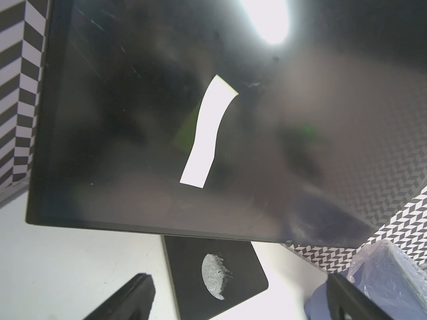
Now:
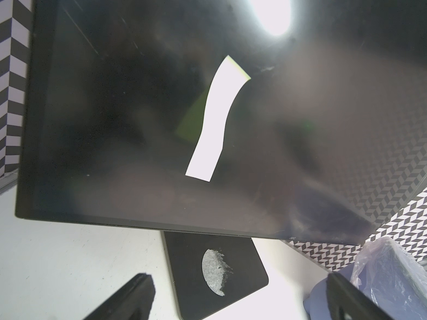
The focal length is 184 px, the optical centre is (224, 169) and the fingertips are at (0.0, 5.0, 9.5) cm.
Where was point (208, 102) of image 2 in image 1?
[200, 116]
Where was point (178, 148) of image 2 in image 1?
[173, 157]
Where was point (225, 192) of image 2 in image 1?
[223, 198]
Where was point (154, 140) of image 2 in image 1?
[152, 150]
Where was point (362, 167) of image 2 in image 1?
[361, 171]
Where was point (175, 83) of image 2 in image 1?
[170, 98]
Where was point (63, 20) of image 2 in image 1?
[71, 52]
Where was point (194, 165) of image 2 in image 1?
[188, 173]
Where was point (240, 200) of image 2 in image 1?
[235, 205]
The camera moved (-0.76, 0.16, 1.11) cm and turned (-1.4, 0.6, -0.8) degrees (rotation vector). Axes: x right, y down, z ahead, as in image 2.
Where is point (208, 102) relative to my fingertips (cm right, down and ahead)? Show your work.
In image 1: (200, 116)
Lens distortion: small
With the camera's turn undone = (200, 116) rotated by (1.4, -0.6, 0.8) degrees = (199, 111)
Parallax in x = 199 - 208 = -9 px, too small to triangulate
Depth: about 12.7 cm
Right of the camera: about -1.1 cm
Down from the camera: about -4.4 cm
From the fingertips = (right, down, depth) - fingertips = (-1.1, -4.4, 12.7) - (0.0, 5.0, 9.5) = (-1.1, -9.4, 3.2) cm
Between the fingers? no
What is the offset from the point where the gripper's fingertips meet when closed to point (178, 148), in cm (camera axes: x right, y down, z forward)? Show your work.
In image 1: (173, 157)
Lens distortion: small
With the camera's turn undone = (173, 157) rotated by (1.4, -0.6, 0.8) degrees = (171, 152)
Parallax in x = 171 - 178 = -7 px, too small to triangulate
Depth: about 13.7 cm
Right of the camera = (x - centre x) * depth / focal length = (178 - 224) * 13.7 / 184 = -3.4 cm
Down from the camera = (y - centre y) * depth / focal length = (148 - 169) * 13.7 / 184 = -1.6 cm
From the fingertips = (right, down, depth) - fingertips = (-3.4, -1.6, 13.7) - (0.0, 5.0, 9.5) = (-3.4, -6.6, 4.2) cm
Between the fingers? no
